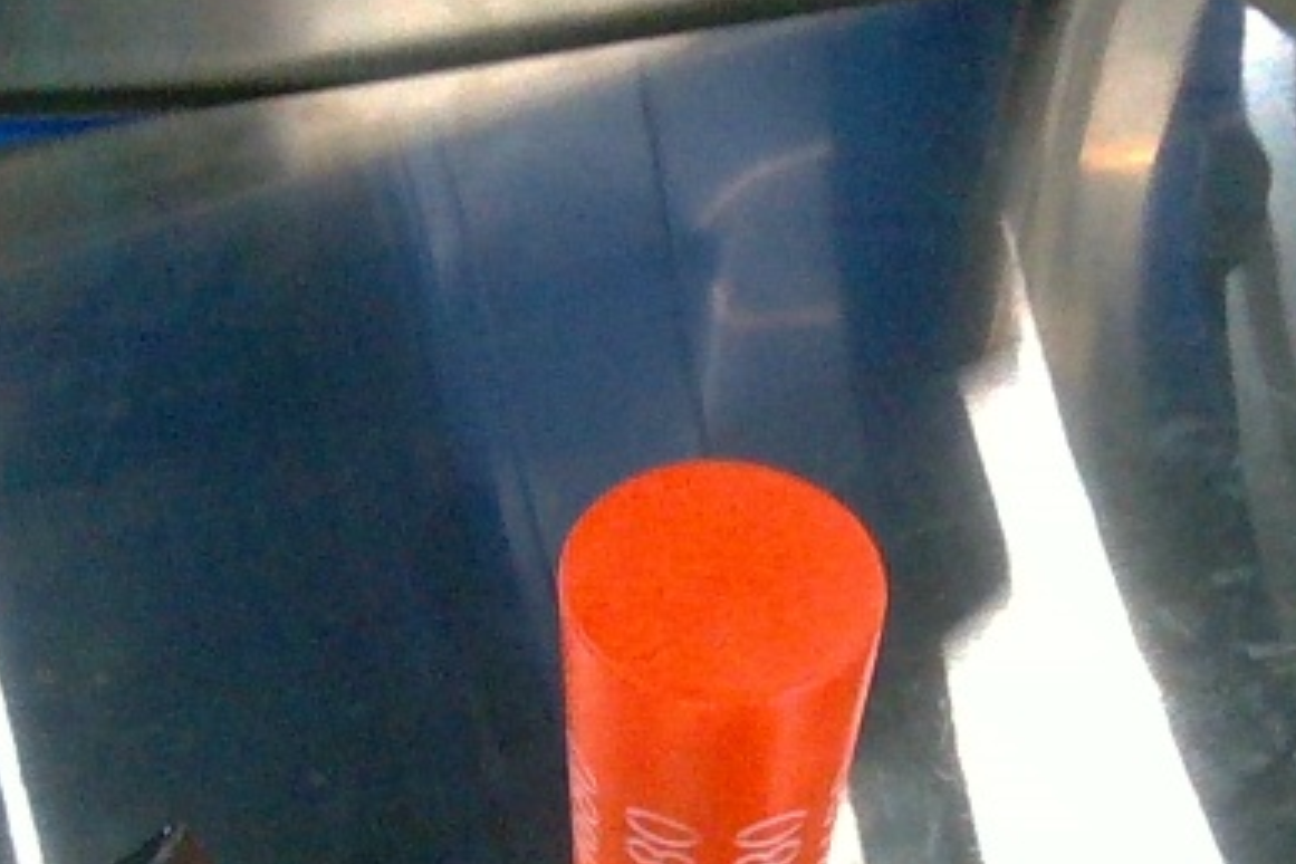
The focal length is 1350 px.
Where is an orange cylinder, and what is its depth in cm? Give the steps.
Location: (721, 584)
Edges: (567, 718), (858, 718)
Size in the image = 858 - 567 = 291 px
Physical size ~ 4.4 cm
Distance = focal length * physical size / size in the image = 1350 * 4.4 / 291 = 20.4 cm
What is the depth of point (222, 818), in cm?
26.7
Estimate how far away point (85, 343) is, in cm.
38.2
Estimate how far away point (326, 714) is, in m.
0.285
